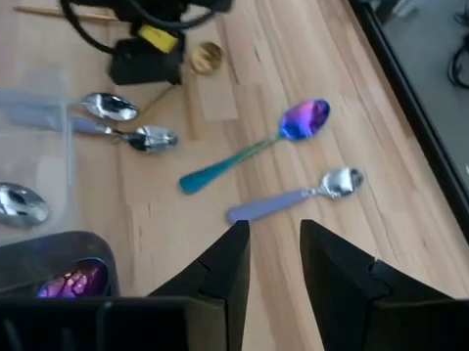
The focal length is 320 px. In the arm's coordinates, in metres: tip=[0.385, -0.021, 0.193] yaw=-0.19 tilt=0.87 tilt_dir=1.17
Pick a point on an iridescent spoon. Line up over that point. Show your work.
Iridescent spoon: pixel (304, 117)
Spot straight below the gripper: (204, 300)
Error right in the image ≈ 0.098 m
Error up in the image ≈ 0.199 m
Image right, in the arm's axes = (cos(yaw), sin(yaw)) = (cos(-0.19), sin(-0.19)) = (0.982, -0.189)
Image up, in the arm's axes = (-sin(yaw), cos(yaw)) = (0.189, 0.982)
Move = error right × image right + error up × image up = 0.098 × (0.982, -0.189) + 0.199 × (0.189, 0.982) = (0.134, 0.177) m
New position = tip + move = (0.385, -0.021) + (0.134, 0.177) = (0.519, 0.156) m
Length of the move = √(0.134² + 0.177²) = 0.222 m
Lined up before the move (within 0.02 m)? 0.222 ≥ 0.02, so no
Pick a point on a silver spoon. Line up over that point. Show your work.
Silver spoon: pixel (342, 181)
Spot straight below the gripper: (204, 300)
Error right in the image ≈ 0.142 m
Error up in the image ≈ 0.128 m
Image right, in the arm's axes = (cos(yaw), sin(yaw)) = (cos(-0.19), sin(-0.19)) = (0.982, -0.189)
Image up, in the arm's axes = (-sin(yaw), cos(yaw)) = (0.189, 0.982)
Move = error right × image right + error up × image up = 0.142 × (0.982, -0.189) + 0.128 × (0.189, 0.982) = (0.164, 0.099) m
New position = tip + move = (0.385, -0.021) + (0.164, 0.099) = (0.549, 0.078) m
Length of the move = √(0.164² + 0.099²) = 0.192 m
Lined up before the move (within 0.02 m)? 0.192 ≥ 0.02, so no
